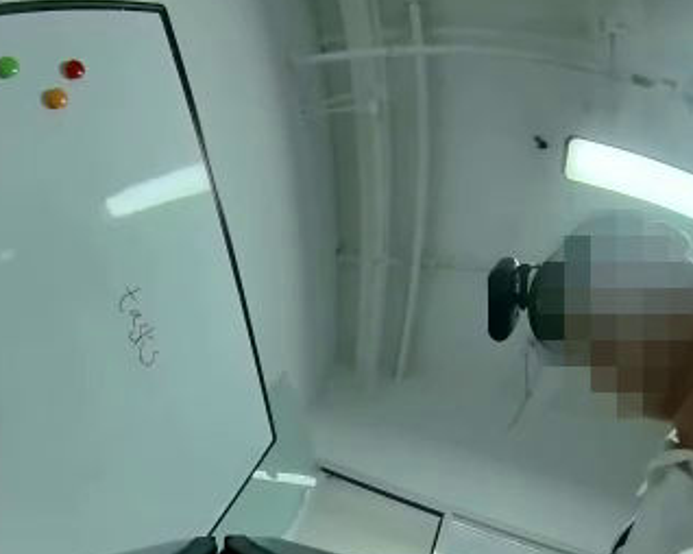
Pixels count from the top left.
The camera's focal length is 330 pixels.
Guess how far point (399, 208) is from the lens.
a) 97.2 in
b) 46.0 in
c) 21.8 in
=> a
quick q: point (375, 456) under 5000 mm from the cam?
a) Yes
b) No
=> a
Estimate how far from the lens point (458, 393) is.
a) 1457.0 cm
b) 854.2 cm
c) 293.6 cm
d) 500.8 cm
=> c
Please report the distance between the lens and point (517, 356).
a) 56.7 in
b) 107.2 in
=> b
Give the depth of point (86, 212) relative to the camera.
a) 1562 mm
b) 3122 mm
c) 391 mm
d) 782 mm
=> c
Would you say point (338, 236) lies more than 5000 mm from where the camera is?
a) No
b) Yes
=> a
